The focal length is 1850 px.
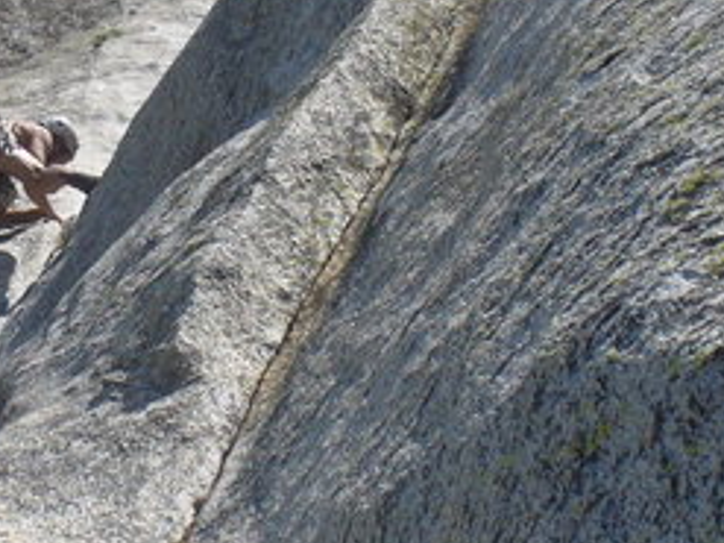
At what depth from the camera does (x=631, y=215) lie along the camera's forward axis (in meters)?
5.28

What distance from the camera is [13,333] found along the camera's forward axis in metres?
10.4

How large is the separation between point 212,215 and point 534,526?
12.9 ft

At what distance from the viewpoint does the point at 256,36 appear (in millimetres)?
10987

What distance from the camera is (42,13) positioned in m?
17.3

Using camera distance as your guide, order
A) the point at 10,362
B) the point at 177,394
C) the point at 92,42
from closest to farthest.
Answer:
the point at 177,394 < the point at 10,362 < the point at 92,42

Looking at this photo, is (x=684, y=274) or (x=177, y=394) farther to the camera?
(x=177, y=394)

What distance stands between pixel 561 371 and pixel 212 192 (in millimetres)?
4011

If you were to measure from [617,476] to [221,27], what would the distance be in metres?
7.51

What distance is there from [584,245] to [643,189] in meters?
0.24

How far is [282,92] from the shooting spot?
9754mm

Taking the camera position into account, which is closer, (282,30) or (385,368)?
(385,368)

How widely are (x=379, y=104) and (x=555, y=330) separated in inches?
145

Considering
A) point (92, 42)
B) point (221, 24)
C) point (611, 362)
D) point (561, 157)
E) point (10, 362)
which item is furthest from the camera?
point (92, 42)

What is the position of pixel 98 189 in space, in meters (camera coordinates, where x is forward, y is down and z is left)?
(11.90, -0.53, 1.71)

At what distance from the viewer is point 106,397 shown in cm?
781

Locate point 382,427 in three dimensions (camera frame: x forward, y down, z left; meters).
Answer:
(5.71, 0.47, -0.06)

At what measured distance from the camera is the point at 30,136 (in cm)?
1290

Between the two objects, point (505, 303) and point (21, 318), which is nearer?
point (505, 303)

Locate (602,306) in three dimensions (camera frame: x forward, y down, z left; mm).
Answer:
(4902, 87, -614)

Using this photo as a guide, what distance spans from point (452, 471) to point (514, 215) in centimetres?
120

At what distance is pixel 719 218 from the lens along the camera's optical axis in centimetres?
495

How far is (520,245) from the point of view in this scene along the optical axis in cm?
575
